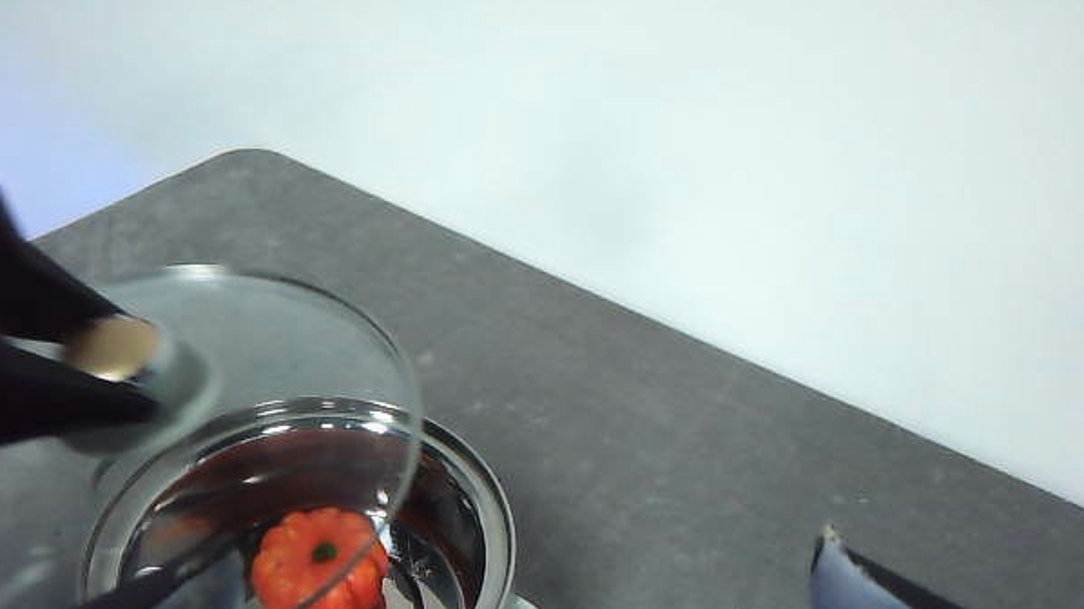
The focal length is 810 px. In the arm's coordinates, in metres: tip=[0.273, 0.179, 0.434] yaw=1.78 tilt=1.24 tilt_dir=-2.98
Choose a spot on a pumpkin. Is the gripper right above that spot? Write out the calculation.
Pumpkin: pixel (319, 571)
Spot straight below the gripper: below the image
Gap right in the image ≈ -0.080 m
Gap up in the image ≈ 0.222 m
Image right, in the arm's axes = (cos(yaw), sin(yaw)) = (cos(1.78), sin(1.78)) = (-0.208, 0.978)
Image up, in the arm's axes = (-sin(yaw), cos(yaw)) = (-0.978, -0.208)
Move = gap right · image right + gap up · image up = -0.080 · (-0.208, 0.978) + 0.222 · (-0.978, -0.208) = (-0.200, -0.124) m
New position = tip + move = (0.273, 0.179) + (-0.200, -0.124) = (0.073, 0.055) m
Length of the move = √((-0.200)² + (-0.124)²) = 0.235 m
Lined up (within 0.02 m)? 0.235 ≥ 0.02, so no
